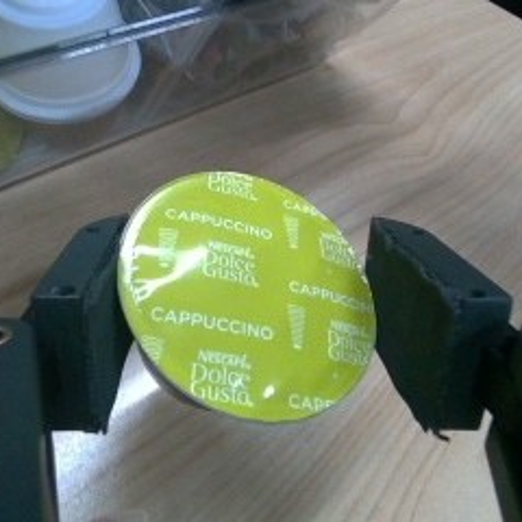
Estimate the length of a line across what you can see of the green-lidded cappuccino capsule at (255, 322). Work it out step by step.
Real size ~ 4.6 cm
Opposite edges: (197, 174), (294, 419)
Size in pixels = sqrt((294 - 197)**2 + (419 - 174)**2) = 264 px
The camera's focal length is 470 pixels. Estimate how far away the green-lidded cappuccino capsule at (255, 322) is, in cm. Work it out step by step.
Distance = focal length * real size / size in pixels = 470 * 4.6 / 264 = 8.2 cm
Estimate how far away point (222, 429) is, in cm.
14.0
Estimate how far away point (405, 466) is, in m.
0.14
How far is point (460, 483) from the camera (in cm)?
14.1
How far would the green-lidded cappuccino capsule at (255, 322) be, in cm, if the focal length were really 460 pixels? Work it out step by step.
Distance = focal length * real size / size in pixels = 460 * 4.6 / 264 = 8.0 cm
